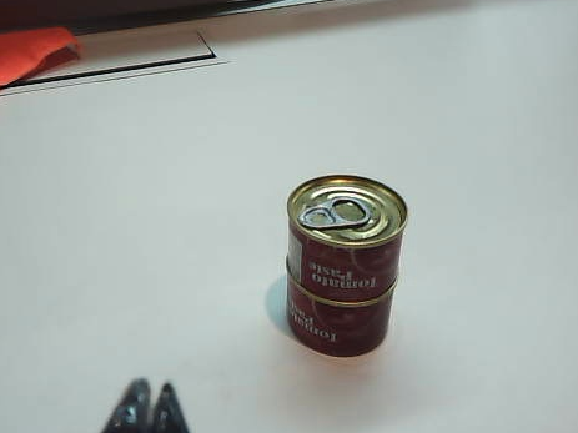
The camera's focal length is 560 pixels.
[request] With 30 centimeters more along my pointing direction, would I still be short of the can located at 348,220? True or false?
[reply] false
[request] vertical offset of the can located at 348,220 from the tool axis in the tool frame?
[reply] down 6.1 centimeters
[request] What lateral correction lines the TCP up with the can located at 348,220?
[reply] right 7.1 centimeters
